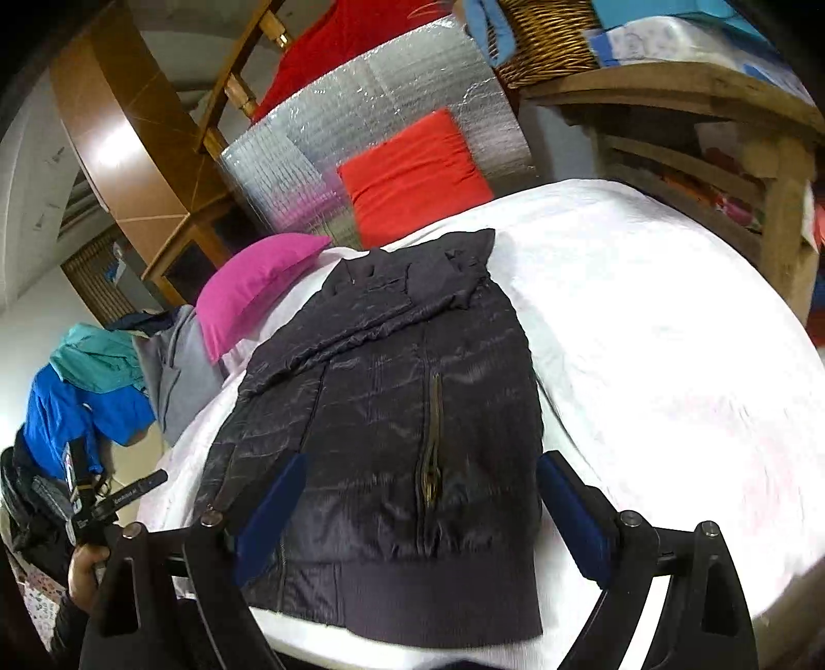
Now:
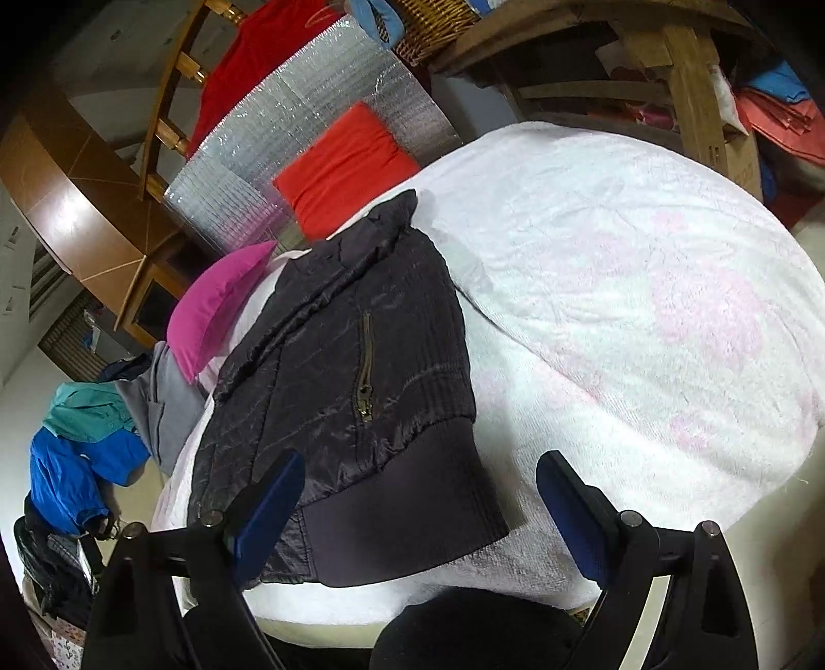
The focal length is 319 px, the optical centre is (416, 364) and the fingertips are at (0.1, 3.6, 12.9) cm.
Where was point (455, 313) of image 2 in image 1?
[538, 421]
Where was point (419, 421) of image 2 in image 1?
[494, 536]
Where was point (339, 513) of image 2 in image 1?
[383, 581]
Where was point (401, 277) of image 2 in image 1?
[480, 346]
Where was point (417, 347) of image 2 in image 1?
[495, 447]
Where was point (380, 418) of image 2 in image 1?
[447, 511]
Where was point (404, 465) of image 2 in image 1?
[465, 564]
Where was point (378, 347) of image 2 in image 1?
[448, 424]
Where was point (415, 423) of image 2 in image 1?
[490, 537]
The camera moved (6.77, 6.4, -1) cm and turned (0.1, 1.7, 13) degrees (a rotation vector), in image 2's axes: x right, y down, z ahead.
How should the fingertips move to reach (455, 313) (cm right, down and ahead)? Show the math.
Same point in image 1: (538, 421)
Lens distortion: too large to triangulate
Depth by eye ≈ 26.3 cm
Right of the camera = (x − centre x) × depth ÷ focal length = (455 − 416) × 26.3 ÷ 319 = 3.2 cm
Down from the camera = (y − centre y) × depth ÷ focal length = (313 − 364) × 26.3 ÷ 319 = -4.2 cm
Offset = (right, down, depth) − fingertips = (3.2, -4.2, 26.3) − (0.1, 3.6, 12.9) = (3.1, -7.8, 13.4) cm
If I closed now, would that point be between the fingertips? no
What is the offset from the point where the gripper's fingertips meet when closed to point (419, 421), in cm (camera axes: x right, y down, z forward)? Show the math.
Same point in image 1: (494, 536)
Lens distortion: too large to triangulate
Depth by eye ≈ 21.2 cm
Right of the camera = (x − centre x) × depth ÷ focal length = (419 − 416) × 21.2 ÷ 319 = 0.2 cm
Down from the camera = (y − centre y) × depth ÷ focal length = (421 − 364) × 21.2 ÷ 319 = 3.8 cm
Offset = (right, down, depth) − fingertips = (0.2, 3.8, 21.2) − (0.1, 3.6, 12.9) = (0.1, 0.2, 8.3) cm
If I closed now, would that point be between the fingertips? no
